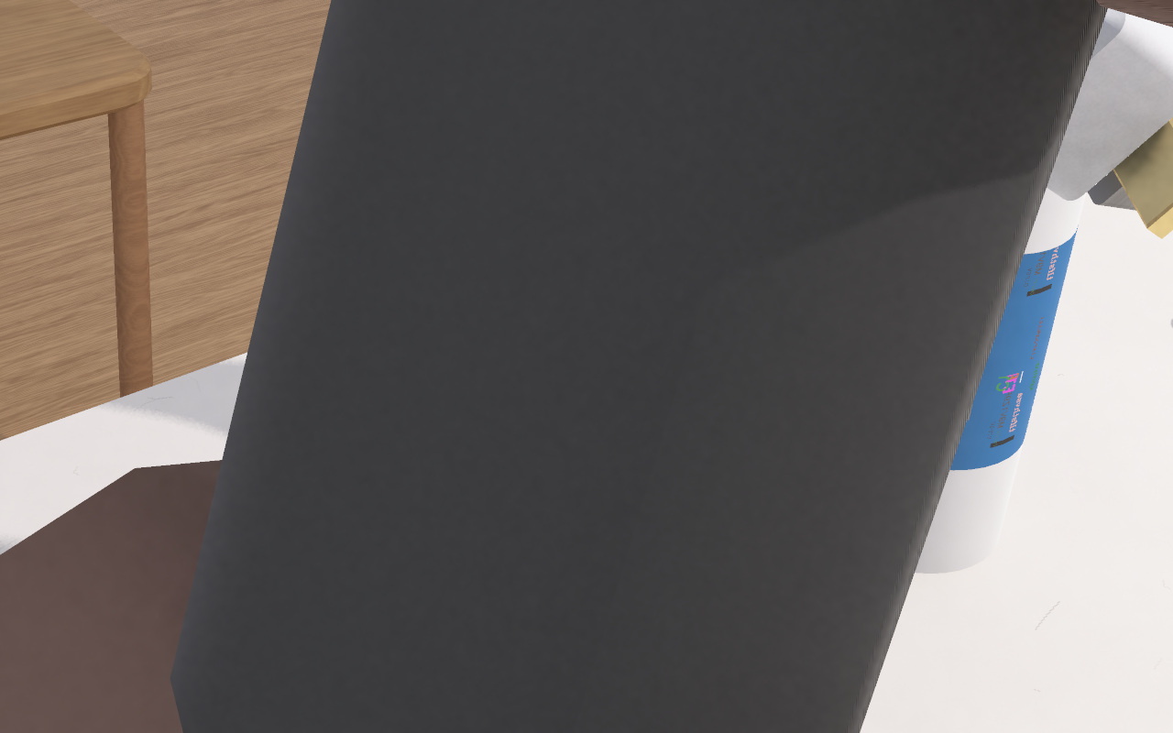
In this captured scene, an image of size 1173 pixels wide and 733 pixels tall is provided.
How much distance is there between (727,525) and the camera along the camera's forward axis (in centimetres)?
18.1

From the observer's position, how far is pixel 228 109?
2.54 m

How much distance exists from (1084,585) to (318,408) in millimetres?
484

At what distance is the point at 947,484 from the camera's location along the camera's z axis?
61.1 cm

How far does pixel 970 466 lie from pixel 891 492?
426 millimetres

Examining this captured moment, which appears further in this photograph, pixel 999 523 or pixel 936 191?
pixel 999 523

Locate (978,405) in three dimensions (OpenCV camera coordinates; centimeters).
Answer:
(11.6, 1.2, 59.6)

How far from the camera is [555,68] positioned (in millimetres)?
170

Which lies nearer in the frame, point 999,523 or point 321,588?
point 321,588

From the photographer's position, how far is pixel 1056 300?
59.2 centimetres

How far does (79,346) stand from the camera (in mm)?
2055

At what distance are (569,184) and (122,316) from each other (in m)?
1.54

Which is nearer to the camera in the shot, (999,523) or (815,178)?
(815,178)

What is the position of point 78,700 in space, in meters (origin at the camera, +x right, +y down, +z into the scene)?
(-0.053, 0.035, 0.211)

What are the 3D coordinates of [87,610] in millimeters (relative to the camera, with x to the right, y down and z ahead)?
(-54, 26, 217)

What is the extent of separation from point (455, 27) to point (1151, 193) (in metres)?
0.26

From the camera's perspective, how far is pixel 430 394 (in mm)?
180

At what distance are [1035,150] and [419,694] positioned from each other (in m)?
0.08

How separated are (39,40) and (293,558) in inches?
58.04

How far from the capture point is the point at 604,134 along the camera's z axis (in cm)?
17.1

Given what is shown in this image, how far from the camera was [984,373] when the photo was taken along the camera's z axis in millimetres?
590
